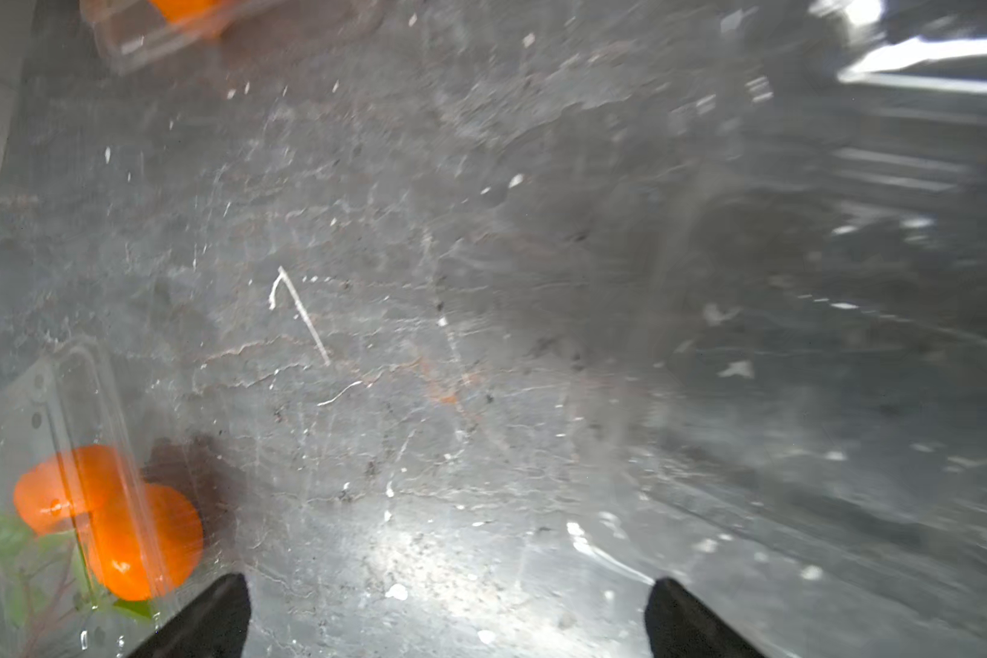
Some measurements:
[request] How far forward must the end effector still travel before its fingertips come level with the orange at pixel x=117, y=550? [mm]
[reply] 93
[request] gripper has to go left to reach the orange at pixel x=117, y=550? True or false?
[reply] true
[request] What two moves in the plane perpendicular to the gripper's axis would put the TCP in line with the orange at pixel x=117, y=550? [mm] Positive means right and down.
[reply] -185, 97
